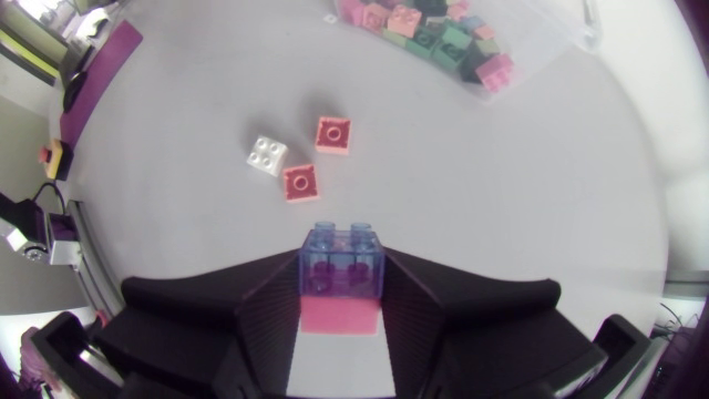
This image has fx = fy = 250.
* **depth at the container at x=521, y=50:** 14.8 centimetres
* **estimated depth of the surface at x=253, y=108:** 27.2 centimetres
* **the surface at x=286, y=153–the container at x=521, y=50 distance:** 24.6 centimetres
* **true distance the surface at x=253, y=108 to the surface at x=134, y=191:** 21.7 centimetres
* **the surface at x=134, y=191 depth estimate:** 26.8 centimetres
